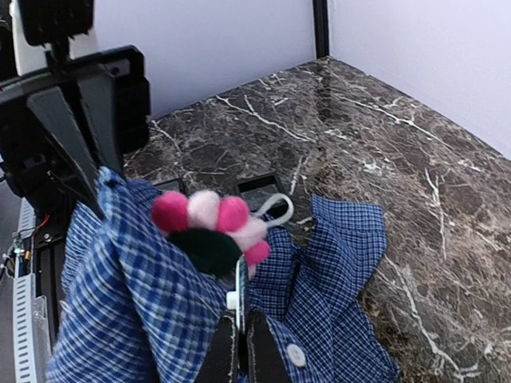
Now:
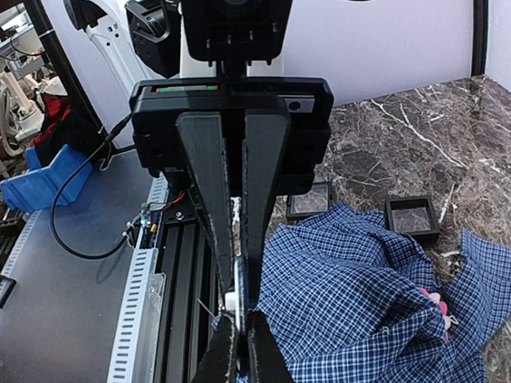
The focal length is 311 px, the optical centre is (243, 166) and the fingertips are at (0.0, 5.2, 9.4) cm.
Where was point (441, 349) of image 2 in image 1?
[313, 304]
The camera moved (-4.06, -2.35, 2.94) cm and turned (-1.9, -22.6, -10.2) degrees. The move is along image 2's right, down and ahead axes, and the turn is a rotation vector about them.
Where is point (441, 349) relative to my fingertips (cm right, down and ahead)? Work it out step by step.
In image 1: (313, 304)
Lens distortion: too large to triangulate
Depth ~ 17.6 cm
Right of the camera ~ 15.3 cm
Down from the camera ~ 14.0 cm
From the fingertips = (right, down, depth) - fingertips = (15.3, 14.0, 17.6) - (0.0, 5.2, 9.4) = (15.3, 8.8, 8.2) cm
If I closed now, would that point be between the fingertips? no
